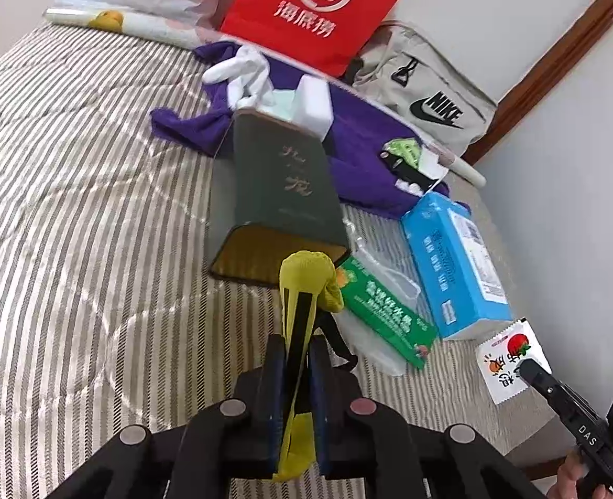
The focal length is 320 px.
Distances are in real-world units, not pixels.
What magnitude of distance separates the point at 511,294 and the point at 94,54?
0.72m

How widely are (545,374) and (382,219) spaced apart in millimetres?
244

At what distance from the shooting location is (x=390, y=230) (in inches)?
14.18

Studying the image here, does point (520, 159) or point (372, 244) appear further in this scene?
point (520, 159)

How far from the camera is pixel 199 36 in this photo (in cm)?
34.0

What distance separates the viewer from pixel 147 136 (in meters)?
0.25

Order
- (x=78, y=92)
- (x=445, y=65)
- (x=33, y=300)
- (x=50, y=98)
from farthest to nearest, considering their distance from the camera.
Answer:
(x=445, y=65)
(x=78, y=92)
(x=50, y=98)
(x=33, y=300)

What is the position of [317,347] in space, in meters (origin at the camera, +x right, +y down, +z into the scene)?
(0.004, 0.032, 0.104)

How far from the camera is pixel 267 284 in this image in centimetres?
22.3

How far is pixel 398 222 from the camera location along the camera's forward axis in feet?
1.25

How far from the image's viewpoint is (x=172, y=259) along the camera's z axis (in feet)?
0.65

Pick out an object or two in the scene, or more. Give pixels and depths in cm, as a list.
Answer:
- small white sachet (510, 359): 24.4 cm
- dark green box (283, 181): 19.9 cm
- striped quilt (37, 240): 15.0 cm

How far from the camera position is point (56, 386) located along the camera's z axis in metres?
0.12

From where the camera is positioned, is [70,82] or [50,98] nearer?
[50,98]

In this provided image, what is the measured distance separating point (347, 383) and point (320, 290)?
0.120ft

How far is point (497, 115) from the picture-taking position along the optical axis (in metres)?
0.72

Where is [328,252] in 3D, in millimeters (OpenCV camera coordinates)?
(14, 2, 199)

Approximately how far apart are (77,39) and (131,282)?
0.35m
